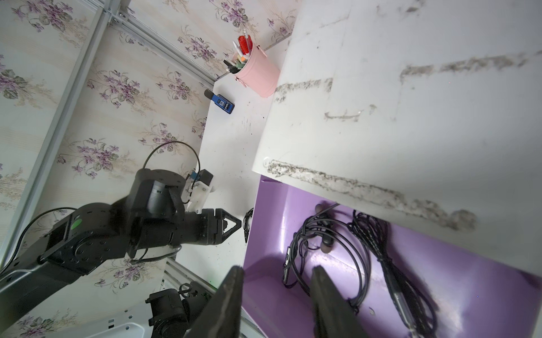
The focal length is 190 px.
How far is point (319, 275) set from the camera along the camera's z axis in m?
0.085

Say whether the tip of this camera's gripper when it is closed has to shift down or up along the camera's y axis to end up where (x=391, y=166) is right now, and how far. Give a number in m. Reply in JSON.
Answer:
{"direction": "up", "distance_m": 0.052}

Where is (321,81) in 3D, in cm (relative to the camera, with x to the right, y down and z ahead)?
(4.0, -6.6, 15.6)

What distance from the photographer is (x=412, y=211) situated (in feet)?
0.325

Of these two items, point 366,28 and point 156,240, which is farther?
point 156,240

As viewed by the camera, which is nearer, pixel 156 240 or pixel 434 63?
pixel 434 63

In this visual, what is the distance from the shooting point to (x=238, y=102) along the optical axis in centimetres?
66.9

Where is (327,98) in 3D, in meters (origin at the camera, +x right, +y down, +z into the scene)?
(0.042, -0.050, 0.148)

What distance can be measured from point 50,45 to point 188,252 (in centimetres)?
67.9

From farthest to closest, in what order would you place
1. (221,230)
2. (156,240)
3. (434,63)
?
(221,230) > (156,240) > (434,63)

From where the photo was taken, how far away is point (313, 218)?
200mm

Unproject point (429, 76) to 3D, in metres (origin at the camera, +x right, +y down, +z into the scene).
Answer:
(0.088, -0.048, 0.106)

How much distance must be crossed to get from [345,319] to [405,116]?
0.103 meters

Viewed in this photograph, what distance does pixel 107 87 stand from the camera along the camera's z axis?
616 mm

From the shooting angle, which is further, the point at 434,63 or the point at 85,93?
the point at 85,93

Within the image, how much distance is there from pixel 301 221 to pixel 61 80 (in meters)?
0.764

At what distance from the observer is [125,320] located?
364 mm

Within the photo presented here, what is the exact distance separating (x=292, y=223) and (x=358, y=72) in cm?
16.2

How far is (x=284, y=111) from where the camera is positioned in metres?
0.177

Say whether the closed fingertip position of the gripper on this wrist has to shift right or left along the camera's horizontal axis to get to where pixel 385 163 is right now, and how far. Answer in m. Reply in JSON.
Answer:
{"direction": "right", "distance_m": 0.066}

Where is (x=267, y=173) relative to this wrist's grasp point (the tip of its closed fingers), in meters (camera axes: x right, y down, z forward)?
(-0.006, -0.046, 0.080)

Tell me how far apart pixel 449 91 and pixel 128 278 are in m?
0.868

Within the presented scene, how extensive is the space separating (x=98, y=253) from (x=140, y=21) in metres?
0.742

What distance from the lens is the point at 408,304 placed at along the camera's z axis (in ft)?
0.427

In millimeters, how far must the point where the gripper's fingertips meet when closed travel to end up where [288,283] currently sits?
149

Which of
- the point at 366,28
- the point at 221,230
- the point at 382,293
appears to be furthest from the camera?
the point at 221,230

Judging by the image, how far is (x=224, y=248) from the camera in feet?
1.728
